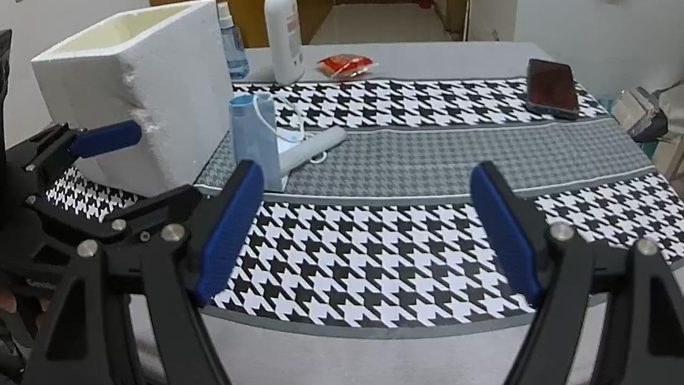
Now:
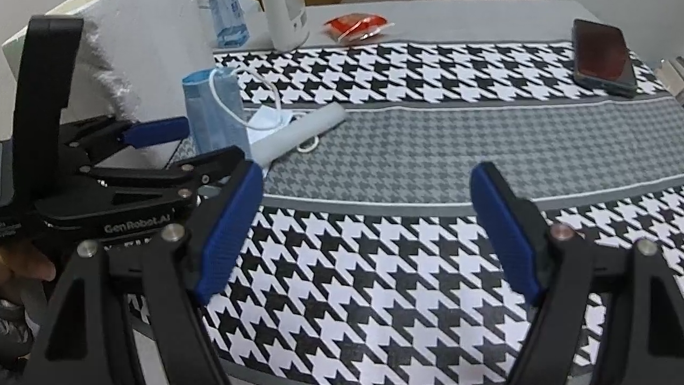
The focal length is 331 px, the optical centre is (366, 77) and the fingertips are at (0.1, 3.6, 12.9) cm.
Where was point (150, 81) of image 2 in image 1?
[179, 118]
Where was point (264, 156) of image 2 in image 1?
[285, 166]
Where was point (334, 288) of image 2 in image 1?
[353, 256]
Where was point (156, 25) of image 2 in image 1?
[190, 62]
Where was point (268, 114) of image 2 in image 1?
[285, 134]
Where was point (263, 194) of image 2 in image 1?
[284, 194]
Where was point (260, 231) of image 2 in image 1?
[288, 221]
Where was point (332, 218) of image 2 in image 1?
[345, 209]
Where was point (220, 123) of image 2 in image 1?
[256, 137]
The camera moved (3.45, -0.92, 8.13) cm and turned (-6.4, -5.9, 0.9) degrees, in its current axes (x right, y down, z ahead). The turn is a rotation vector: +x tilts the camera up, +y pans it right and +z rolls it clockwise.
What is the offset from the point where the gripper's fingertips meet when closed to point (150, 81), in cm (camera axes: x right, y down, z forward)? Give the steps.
Same point in image 1: (179, 118)
Lens distortion: too large to triangulate
Depth by eye: about 23.7 cm
Right of the camera: about -18.3 cm
Down from the camera: about 0.3 cm
Offset = (right, down, depth) - fingertips = (-18.3, 0.3, 23.7) - (0.1, 3.6, 12.9) = (-18.4, -3.3, 10.8) cm
Between the fingers? no
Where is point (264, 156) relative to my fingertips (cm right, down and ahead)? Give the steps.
Same point in image 1: (285, 166)
Lens distortion: small
Corrected for the turn = (285, 166) rotated by (6.4, 5.9, -0.9) degrees = (323, 127)
Disparity in x = 323 - 264 = 59 px
Pixels from centre = 323 - 366 = -43 px
Depth = (focal length * move right - pixels from centre * move ahead) / disparity = (331 * 3.45 - (-43) * 8.13) / 59 = (1141.95 - (-349.59)) / 59 = 1491.54 / 59 = 25.3 cm
Right of the camera: about -8.2 cm
Down from the camera: about 6.4 cm
Offset = (right, down, depth) - fingertips = (-8.2, 6.4, 25.3) - (0.1, 3.6, 12.9) = (-8.3, 2.8, 12.4) cm
Between the fingers? no
